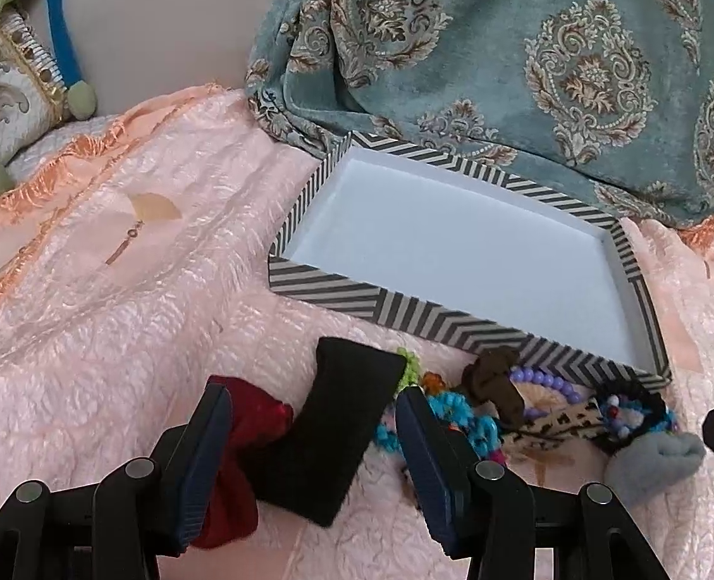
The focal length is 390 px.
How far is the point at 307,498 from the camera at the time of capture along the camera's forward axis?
6.48 inches

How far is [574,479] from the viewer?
20.2 centimetres

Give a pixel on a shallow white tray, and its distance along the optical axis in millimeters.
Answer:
[450,326], 248 millimeters

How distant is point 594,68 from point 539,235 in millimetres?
290

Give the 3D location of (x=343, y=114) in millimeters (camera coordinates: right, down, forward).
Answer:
(-13, -227, 469)

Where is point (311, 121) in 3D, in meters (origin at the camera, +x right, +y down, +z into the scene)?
(-0.053, -0.213, 0.458)

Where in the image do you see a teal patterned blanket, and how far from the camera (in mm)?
(539, 29), 398 mm

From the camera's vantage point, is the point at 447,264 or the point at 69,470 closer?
the point at 69,470

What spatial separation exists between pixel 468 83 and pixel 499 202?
0.596 feet

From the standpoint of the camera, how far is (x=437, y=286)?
304mm

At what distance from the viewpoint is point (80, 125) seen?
0.511 m

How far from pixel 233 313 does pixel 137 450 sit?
114 millimetres

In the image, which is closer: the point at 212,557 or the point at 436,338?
the point at 212,557

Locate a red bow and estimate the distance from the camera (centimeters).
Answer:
(234, 496), 15.1 centimeters

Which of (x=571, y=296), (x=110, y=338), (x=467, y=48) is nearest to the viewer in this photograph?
(x=110, y=338)

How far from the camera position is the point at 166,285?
0.236m

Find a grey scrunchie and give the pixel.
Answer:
(656, 459)

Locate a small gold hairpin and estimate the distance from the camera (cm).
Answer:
(143, 214), 33.0 cm

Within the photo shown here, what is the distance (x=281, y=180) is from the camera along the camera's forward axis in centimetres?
36.7

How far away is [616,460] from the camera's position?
19.3 centimetres

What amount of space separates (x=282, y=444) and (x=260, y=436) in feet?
0.038

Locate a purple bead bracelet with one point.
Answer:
[548,380]

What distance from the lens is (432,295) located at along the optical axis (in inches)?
11.70
